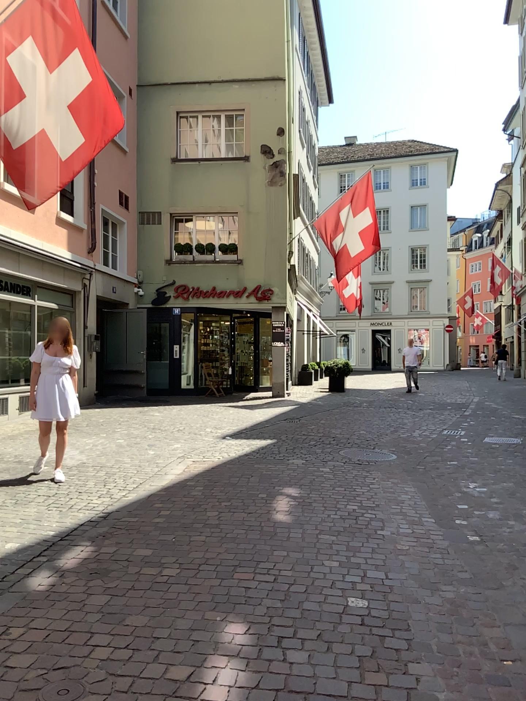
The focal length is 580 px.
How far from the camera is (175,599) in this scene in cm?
312

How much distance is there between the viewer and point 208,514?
15.0 ft

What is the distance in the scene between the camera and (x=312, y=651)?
260cm

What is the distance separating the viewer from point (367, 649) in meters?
2.63

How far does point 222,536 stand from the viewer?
4.11 meters

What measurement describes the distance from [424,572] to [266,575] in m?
0.97

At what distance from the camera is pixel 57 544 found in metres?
3.99

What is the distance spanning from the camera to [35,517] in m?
4.54

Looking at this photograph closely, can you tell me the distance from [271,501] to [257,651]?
7.61ft

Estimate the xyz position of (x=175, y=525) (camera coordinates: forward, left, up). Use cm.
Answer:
(434, 66, -132)

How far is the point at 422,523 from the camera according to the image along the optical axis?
4.46 m

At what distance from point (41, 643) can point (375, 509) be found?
9.22 feet

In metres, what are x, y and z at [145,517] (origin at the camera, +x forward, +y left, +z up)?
(4.53, 0.92, -1.31)

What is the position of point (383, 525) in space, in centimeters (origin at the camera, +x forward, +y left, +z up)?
(437, -89, -133)

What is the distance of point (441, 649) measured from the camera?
2662mm
